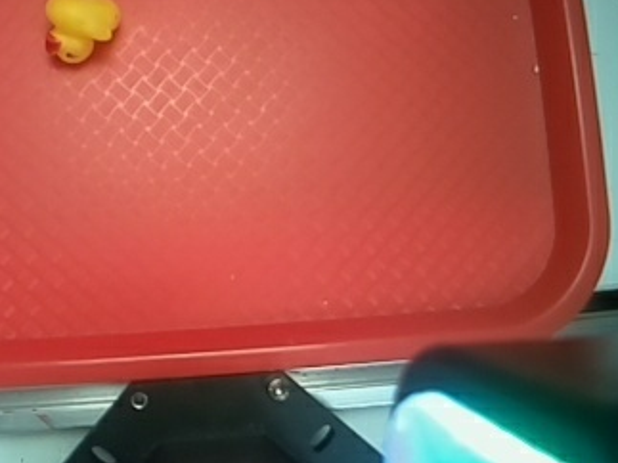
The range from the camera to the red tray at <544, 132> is 32 cm.
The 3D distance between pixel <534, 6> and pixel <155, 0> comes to 18 cm.
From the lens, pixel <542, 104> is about 32 cm away.
